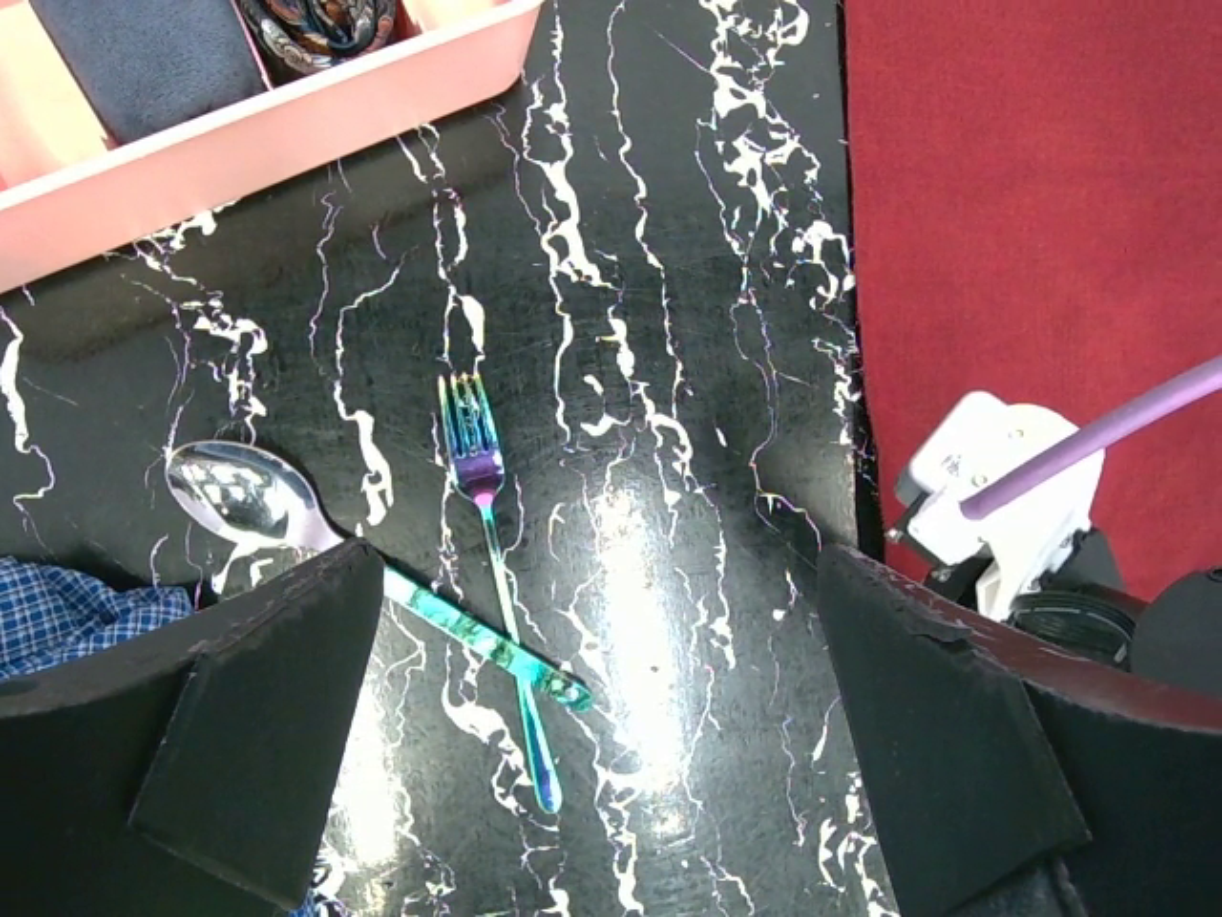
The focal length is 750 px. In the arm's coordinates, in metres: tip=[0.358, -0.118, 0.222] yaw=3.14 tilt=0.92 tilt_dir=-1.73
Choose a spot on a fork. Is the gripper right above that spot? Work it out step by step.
Fork: at (478, 463)
Going straight down, the gripper lands at: (521, 521)
Gap right in the picture ≈ -0.021 m
Gap up in the picture ≈ 0.027 m
Picture right, in the arm's axes = (cos(yaw), sin(yaw)) = (cos(3.14), sin(3.14)) = (-1.000, 0.002)
Picture up, in the arm's axes = (-sin(yaw), cos(yaw)) = (-0.002, -1.000)
Move = gap right × picture right + gap up × picture up = -0.021 × (-1.000, 0.002) + 0.027 × (-0.002, -1.000) = (0.021, -0.027) m
New position = tip + move = (0.358, -0.118) + (0.021, -0.027) = (0.379, -0.145) m
Length of the move = √(0.021² + (-0.027)²) = 0.034 m
Lined up (within 0.02 m)? 0.034 ≥ 0.02, so no
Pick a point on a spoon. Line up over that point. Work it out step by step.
Spoon: at (235, 488)
Going straight down, the gripper lands at: (521, 521)
Gap right in the picture ≈ -0.120 m
Gap up in the picture ≈ 0.015 m
Picture right, in the arm's axes = (cos(yaw), sin(yaw)) = (cos(3.14), sin(3.14)) = (-1.000, 0.002)
Picture up, in the arm's axes = (-sin(yaw), cos(yaw)) = (-0.002, -1.000)
Move = gap right × picture right + gap up × picture up = -0.120 × (-1.000, 0.002) + 0.015 × (-0.002, -1.000) = (0.120, -0.015) m
New position = tip + move = (0.358, -0.118) + (0.120, -0.015) = (0.478, -0.133) m
Length of the move = √(0.120² + (-0.015)²) = 0.121 m
Lined up to begin with (within 0.02 m)? 0.121 ≥ 0.02, so no
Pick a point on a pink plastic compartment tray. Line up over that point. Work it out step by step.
Pink plastic compartment tray: at (96, 205)
Going straight down, the gripper lands at: (521, 521)
Gap right in the picture ≈ -0.163 m
Gap up in the picture ≈ 0.119 m
Picture right, in the arm's axes = (cos(yaw), sin(yaw)) = (cos(3.14), sin(3.14)) = (-1.000, 0.002)
Picture up, in the arm's axes = (-sin(yaw), cos(yaw)) = (-0.002, -1.000)
Move = gap right × picture right + gap up × picture up = -0.163 × (-1.000, 0.002) + 0.119 × (-0.002, -1.000) = (0.163, -0.119) m
New position = tip + move = (0.358, -0.118) + (0.163, -0.119) = (0.521, -0.237) m
Length of the move = √(0.163² + (-0.119)²) = 0.202 m
Lined up to begin with (within 0.02 m)? 0.202 ≥ 0.02, so no
